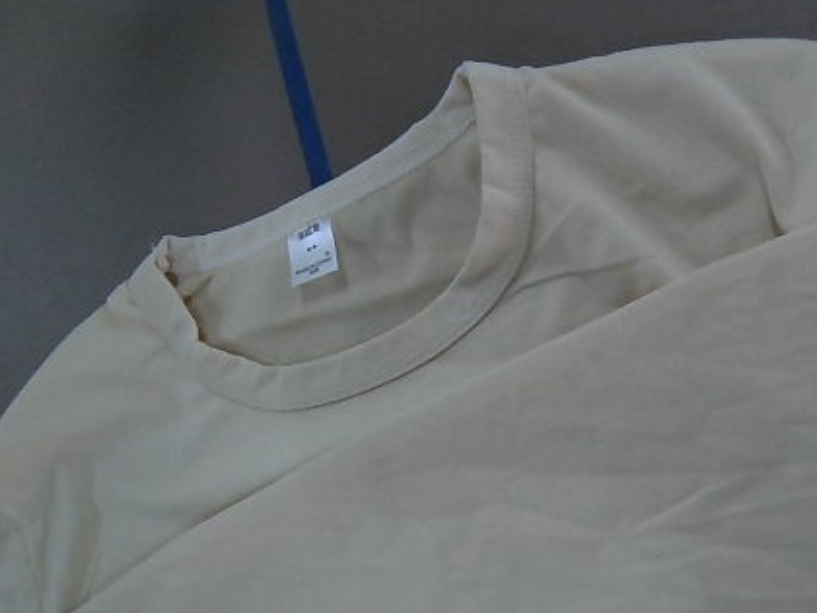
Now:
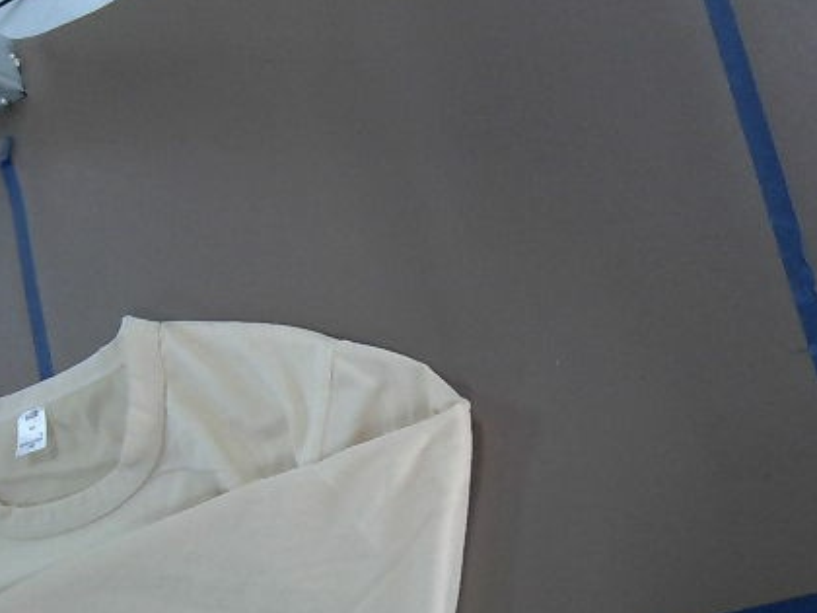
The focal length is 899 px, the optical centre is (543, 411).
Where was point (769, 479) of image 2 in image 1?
out of view
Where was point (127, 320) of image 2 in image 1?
[467, 67]
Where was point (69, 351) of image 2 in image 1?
[357, 140]
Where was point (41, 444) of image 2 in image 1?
[329, 267]
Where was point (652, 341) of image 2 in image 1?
out of view
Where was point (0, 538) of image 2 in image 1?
[261, 410]
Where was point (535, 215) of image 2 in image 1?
out of view
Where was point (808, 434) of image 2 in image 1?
out of view
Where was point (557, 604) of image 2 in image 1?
out of view
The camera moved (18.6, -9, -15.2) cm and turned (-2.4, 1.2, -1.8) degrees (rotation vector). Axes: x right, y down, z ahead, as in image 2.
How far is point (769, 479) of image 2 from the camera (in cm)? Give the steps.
Match in image 1: out of view, so can't triangulate
Depth by eye ≈ 35.3 cm
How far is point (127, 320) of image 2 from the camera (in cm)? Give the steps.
Match in image 1: (467, 67)
Lens distortion: small
With the camera's turn undone = (467, 67) rotated by (2.4, -1.2, 1.8) degrees = (458, 20)
Shift in x = 458 − 127 = 331 px
Pixels from centre = 458 − 543 = -85 px
Depth = (focal length × move right − pixels from centre × move ahead) / shift = (899 × 18.6 − (-85) × (-15.2)) / 331 = (16721.4 − 1292) / 331 = 15429.4 / 331 = 46.6 cm
